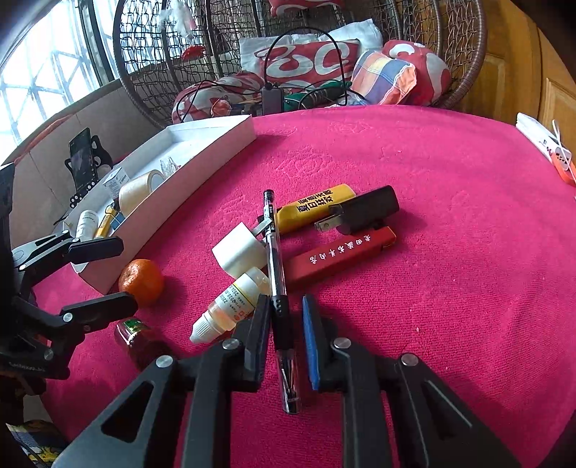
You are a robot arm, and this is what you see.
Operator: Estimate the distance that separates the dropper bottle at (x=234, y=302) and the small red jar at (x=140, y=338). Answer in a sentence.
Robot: The distance is about 6.9 cm.
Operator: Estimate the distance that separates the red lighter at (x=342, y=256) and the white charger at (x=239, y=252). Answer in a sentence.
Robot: The distance is about 6.2 cm.
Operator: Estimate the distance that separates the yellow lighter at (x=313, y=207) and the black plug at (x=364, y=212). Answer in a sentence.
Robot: The distance is about 4.1 cm.
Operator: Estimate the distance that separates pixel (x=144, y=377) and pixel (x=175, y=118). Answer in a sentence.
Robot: The distance is about 57.7 cm.
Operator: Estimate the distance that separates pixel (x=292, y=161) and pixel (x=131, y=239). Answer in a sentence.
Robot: The distance is about 19.3 cm.
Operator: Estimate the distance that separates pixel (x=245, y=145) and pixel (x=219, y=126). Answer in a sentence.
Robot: The distance is about 8.2 cm.
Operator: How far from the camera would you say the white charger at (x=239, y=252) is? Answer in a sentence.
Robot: Its depth is about 13.3 cm.
